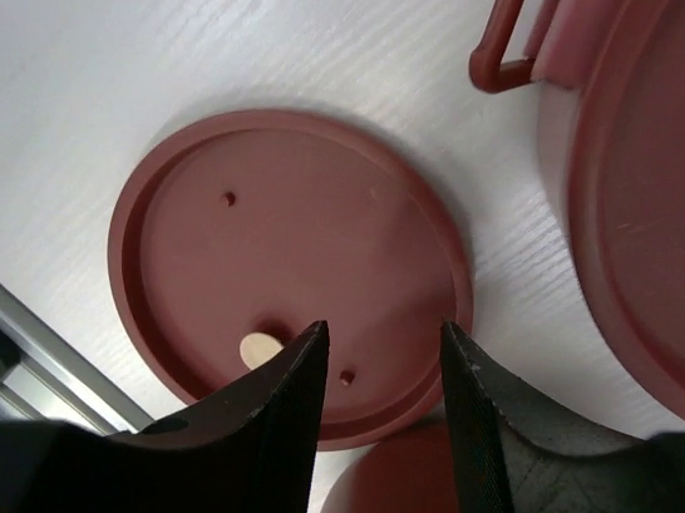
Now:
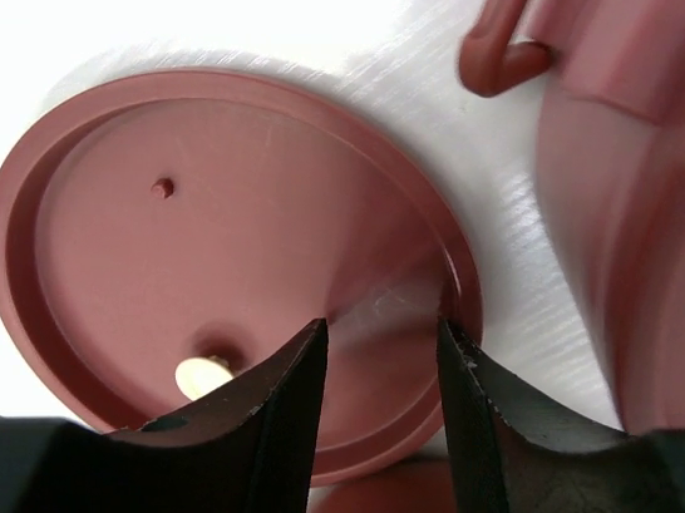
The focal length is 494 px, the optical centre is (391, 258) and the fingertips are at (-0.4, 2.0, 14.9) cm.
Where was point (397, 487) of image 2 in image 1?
[426, 444]
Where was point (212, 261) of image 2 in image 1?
[268, 252]
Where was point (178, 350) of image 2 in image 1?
[241, 328]
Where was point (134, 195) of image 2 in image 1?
[207, 206]
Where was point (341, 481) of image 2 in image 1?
[379, 438]
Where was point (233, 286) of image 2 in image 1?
[284, 272]
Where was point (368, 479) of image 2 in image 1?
[399, 436]
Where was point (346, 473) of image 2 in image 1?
[379, 433]
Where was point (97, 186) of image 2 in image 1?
[185, 200]
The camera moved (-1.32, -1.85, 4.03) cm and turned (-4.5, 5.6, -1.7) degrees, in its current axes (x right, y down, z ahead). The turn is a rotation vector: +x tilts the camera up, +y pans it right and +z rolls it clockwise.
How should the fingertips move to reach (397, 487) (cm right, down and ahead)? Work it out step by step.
Match in image 1: (426, 444)
Lens distortion: small
Without the rotation = (426, 444) rotated by (4.5, -5.6, 1.7) degrees = (373, 401)
Shift in y = 401 - 487 = -86 px
Pixels from centre = 401 - 258 = 143 px
Depth = (focal length * move down - pixels from centre * move ahead) / shift = (494 * (-1.85) - 143 * 4.03) / (-86) = (-913.9 - 576.29) / (-86) = -1490.19 / (-86) = 17.3 cm
Right of the camera = (x - centre x) * depth / focal length = (397 - 391) * 17.3 / 494 = 0.2 cm
Down from the camera = (y - centre y) * depth / focal length = (487 - 258) * 17.3 / 494 = 8.0 cm
From the fingertips = (right, down, depth) - fingertips = (0.2, 8.0, 17.3) - (-0.4, 2.0, 14.9) = (0.6, 6.0, 2.4) cm
Between the fingers? no
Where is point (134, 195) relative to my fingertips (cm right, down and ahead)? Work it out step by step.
Match in image 1: (207, 206)
Lens distortion: small
Without the rotation = (207, 206) rotated by (4.5, -5.6, 1.7) degrees = (149, 157)
Shift in y = 157 - 195 = -38 px
Pixels from centre = 157 - 258 = -101 px
Depth = (focal length * move down - pixels from centre * move ahead) / shift = (494 * (-1.85) - (-101) * 4.03) / (-38) = (-913.9 - (-407.03)) / (-38) = -506.87 / (-38) = 13.3 cm
Right of the camera = (x - centre x) * depth / focal length = (134 - 391) * 13.3 / 494 = -6.9 cm
Down from the camera = (y - centre y) * depth / focal length = (195 - 258) * 13.3 / 494 = -1.7 cm
From the fingertips = (right, down, depth) - fingertips = (-6.9, -1.7, 13.3) - (-0.4, 2.0, 14.9) = (-6.5, -3.7, -1.6) cm
Between the fingers? no
